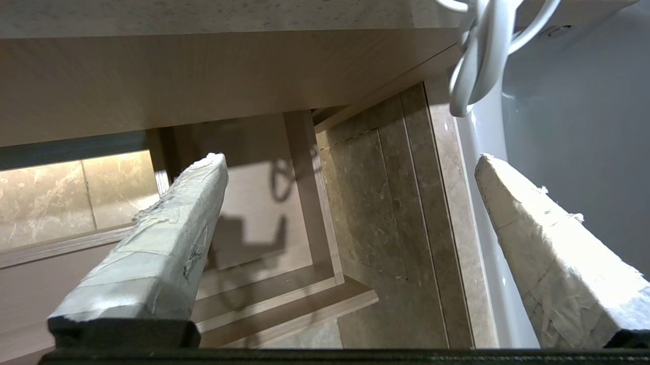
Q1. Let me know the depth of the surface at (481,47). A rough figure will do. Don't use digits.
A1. eighty-six millimetres

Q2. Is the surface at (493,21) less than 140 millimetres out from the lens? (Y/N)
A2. Y

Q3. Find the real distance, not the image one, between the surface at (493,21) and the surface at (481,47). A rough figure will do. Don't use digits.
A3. seven millimetres

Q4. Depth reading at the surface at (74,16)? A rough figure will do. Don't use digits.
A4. one hundred fifteen millimetres

